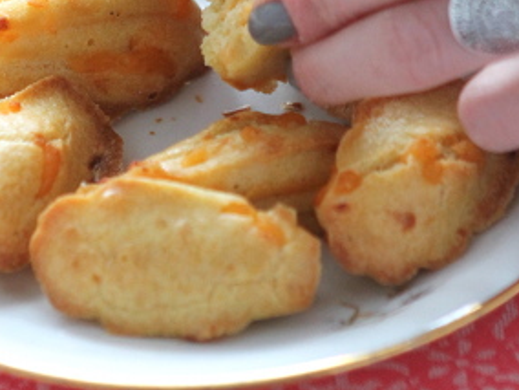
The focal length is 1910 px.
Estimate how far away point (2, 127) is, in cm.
43.4
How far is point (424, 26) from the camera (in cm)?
40.5
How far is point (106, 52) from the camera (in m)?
0.470
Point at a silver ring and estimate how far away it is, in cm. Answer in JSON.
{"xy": [501, 8], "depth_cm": 39.5}
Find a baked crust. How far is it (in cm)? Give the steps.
Location: (170, 260)
Edges: (31, 246), (317, 271)
Apparent span = √((317 - 31)² + (271 - 246)²) = 287 px
Physical span ≈ 6.0 cm
Depth = focal length · physical span / apparent span = 1910 · 6.0 / 287 = 39.9 cm
